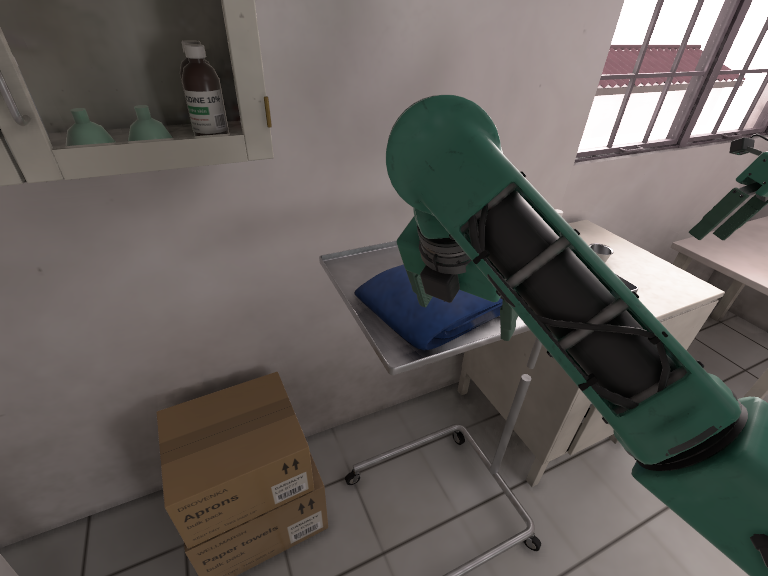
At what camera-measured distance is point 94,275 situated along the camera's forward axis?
98.3 cm

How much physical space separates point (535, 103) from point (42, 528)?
6.996ft

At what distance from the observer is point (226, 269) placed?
3.682 ft

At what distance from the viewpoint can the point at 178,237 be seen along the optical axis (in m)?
1.02

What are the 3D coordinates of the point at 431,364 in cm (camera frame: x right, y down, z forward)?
(21.1, 34.0, 178.8)

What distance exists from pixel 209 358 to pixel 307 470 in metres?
0.46

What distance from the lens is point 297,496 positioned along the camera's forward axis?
1.20 metres

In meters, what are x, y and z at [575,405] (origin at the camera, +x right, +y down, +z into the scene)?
(0.606, 0.372, 1.272)

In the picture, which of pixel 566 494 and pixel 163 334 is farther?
pixel 566 494

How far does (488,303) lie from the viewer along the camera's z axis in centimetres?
72.1

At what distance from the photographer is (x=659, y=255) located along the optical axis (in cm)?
213.4

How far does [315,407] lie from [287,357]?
0.32m

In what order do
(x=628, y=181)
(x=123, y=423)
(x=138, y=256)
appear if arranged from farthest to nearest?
(x=628, y=181) → (x=123, y=423) → (x=138, y=256)

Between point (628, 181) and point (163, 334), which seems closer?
point (163, 334)

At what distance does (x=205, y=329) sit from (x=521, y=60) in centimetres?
121.3

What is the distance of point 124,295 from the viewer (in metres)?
1.04

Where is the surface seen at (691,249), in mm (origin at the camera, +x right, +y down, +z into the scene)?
(1343, -168, 1756)

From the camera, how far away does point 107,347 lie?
1.10 meters

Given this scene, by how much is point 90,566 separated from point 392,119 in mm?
1663

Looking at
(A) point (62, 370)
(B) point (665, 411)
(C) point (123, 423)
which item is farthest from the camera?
(C) point (123, 423)

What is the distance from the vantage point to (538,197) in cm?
26.4

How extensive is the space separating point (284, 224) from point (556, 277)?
958 mm

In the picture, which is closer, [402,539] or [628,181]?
[402,539]
